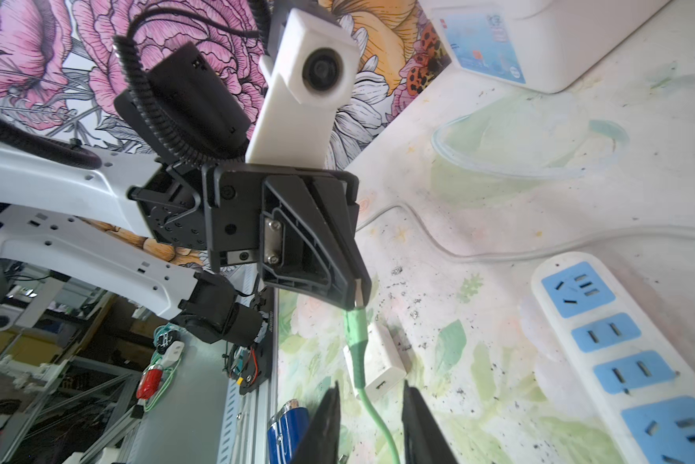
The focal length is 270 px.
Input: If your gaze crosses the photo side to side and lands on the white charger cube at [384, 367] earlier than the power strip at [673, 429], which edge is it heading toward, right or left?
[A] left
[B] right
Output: B
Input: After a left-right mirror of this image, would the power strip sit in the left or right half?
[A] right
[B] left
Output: B
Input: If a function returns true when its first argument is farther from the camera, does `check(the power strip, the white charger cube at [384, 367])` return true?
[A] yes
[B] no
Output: B
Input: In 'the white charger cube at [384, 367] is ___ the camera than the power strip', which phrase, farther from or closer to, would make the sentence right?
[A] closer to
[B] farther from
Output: B
